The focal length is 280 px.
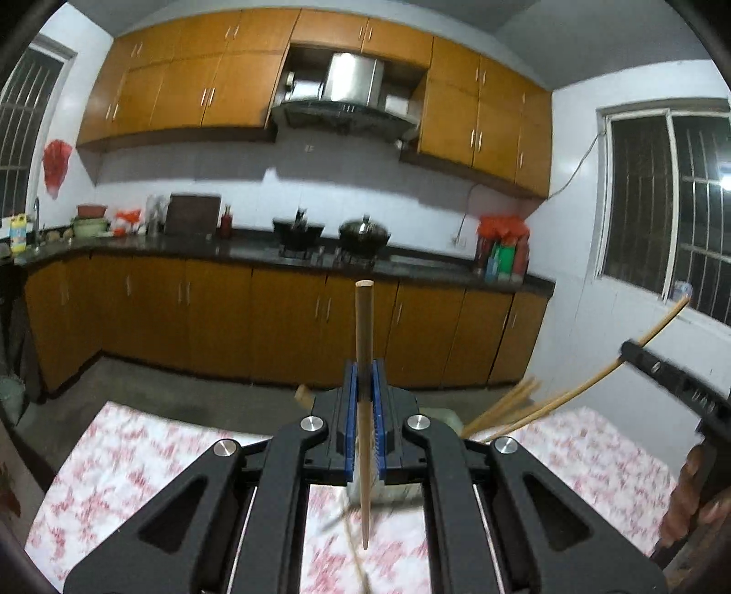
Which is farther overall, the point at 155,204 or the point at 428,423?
the point at 155,204

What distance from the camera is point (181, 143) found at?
1.52m

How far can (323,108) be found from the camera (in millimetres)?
1286

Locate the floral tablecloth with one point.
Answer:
(114,457)

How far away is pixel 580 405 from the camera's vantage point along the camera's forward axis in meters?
1.31

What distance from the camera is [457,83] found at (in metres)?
1.41

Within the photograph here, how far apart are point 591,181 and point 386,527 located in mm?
2118

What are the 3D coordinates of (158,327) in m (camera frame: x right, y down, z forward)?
(-1.190, 0.179, 1.303)

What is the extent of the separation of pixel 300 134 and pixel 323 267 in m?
1.05

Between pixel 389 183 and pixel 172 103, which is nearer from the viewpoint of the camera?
pixel 172 103

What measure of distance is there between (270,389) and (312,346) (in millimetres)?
395

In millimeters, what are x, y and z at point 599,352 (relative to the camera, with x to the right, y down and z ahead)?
(1415, 336, 1240)

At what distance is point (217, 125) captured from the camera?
1.25 metres

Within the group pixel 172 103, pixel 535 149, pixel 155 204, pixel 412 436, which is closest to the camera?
pixel 412 436

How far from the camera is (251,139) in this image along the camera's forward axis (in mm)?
1551

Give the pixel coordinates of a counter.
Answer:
(274,251)

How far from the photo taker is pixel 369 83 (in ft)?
4.55

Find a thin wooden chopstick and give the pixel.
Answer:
[364, 320]

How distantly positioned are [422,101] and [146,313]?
83.08 inches

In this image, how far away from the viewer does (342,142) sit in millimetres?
1756
